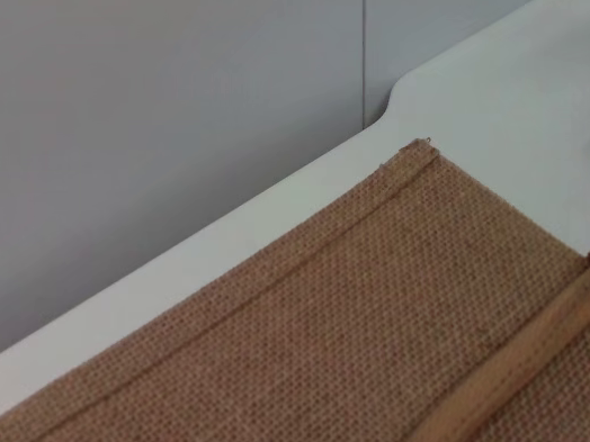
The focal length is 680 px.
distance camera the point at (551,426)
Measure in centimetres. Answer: approximately 23.1 centimetres
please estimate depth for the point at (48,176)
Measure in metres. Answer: approximately 0.281 metres
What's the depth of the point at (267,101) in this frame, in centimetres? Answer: approximately 35.8 centimetres
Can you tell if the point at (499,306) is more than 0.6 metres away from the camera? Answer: no
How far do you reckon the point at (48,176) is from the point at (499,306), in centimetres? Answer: approximately 18.7 centimetres
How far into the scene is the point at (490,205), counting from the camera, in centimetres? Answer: approximately 30.3 centimetres
